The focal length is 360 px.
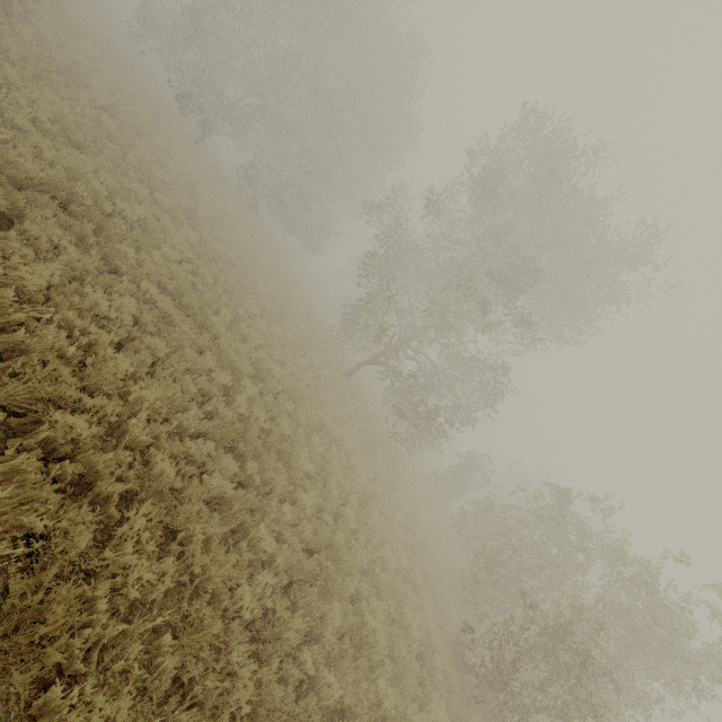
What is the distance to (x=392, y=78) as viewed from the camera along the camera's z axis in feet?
83.2

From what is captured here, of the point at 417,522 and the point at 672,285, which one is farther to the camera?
the point at 672,285

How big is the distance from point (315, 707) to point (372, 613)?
113 inches

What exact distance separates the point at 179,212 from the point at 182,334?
8.20m

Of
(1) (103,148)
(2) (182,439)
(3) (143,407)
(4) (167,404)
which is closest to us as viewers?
(3) (143,407)

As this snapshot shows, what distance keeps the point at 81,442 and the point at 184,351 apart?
334 cm

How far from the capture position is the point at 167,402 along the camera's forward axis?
6.20m

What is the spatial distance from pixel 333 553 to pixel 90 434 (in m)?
5.62

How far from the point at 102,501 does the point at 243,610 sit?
94.0 inches

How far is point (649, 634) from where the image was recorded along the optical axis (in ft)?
37.9

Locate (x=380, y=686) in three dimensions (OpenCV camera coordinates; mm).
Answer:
(370, 6096, 6762)

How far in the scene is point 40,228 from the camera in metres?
6.23

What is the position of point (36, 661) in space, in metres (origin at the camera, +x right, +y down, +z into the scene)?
(-2.92, 2.71, 3.25)

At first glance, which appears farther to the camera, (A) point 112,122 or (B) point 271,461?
(A) point 112,122

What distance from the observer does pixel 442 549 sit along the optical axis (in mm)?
16062

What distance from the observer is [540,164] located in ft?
56.6

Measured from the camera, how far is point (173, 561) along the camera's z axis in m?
4.88

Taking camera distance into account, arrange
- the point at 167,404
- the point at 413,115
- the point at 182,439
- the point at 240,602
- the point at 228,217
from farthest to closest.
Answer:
the point at 413,115
the point at 228,217
the point at 182,439
the point at 167,404
the point at 240,602

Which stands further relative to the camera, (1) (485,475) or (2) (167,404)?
(1) (485,475)

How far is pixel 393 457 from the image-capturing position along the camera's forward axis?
18953 millimetres

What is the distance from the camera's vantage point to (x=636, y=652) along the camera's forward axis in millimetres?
11477

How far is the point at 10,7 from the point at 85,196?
32.8ft

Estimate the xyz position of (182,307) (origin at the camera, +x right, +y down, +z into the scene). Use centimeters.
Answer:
(-458, -137, 925)
